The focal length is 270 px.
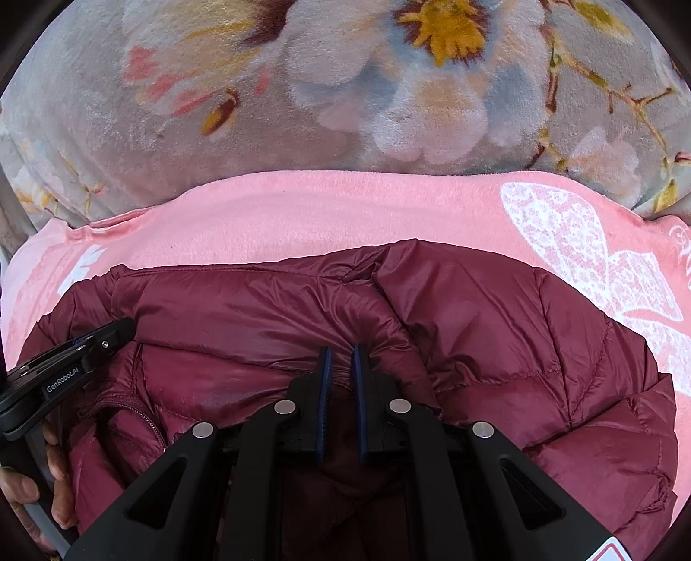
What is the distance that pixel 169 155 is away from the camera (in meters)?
0.203

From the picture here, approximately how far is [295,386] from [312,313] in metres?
0.041

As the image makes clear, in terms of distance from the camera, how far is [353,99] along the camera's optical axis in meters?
0.172

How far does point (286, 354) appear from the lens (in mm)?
120

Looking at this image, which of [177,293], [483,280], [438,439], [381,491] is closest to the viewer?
[438,439]

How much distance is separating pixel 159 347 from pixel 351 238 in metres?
0.141

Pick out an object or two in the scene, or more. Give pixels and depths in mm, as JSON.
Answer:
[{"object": "grey floral blanket", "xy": [389, 108], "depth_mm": 177}]

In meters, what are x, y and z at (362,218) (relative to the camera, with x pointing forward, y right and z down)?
(0.181, 0.011, -0.049)

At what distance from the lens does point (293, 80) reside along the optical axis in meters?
0.155

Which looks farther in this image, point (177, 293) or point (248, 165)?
point (248, 165)

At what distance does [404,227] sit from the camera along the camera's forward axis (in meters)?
0.174

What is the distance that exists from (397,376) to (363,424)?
33 millimetres

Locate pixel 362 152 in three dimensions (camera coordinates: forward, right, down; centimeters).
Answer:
(22.0, 1.3, -12.4)

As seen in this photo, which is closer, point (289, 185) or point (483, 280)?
point (483, 280)

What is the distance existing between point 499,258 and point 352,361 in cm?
8.7

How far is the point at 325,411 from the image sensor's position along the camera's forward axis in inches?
3.16

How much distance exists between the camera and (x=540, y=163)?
0.190m

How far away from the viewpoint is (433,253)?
0.124 metres
